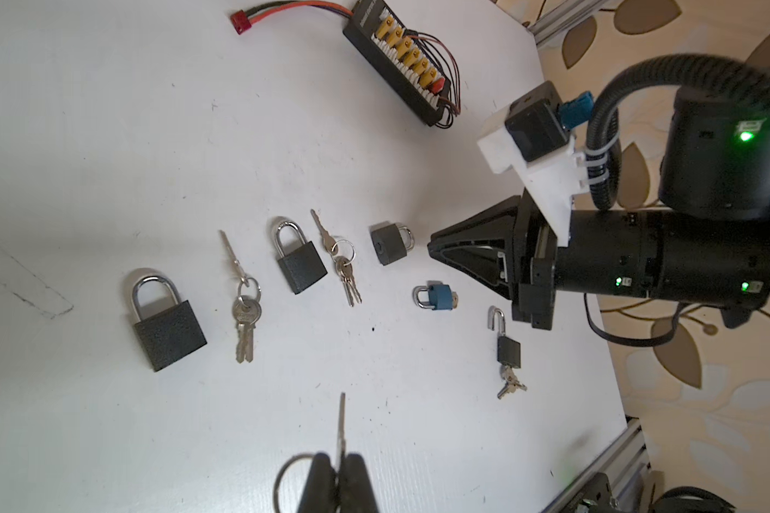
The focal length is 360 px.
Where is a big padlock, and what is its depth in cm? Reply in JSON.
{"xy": [169, 333], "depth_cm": 21.2}
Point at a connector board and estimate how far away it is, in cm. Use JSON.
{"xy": [376, 35], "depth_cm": 38.2}
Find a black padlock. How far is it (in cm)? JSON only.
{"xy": [386, 237], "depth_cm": 33.7}
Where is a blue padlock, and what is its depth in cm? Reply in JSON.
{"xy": [441, 297], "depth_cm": 36.9}
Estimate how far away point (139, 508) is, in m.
0.195
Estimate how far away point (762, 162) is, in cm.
17.9
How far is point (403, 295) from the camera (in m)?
0.350
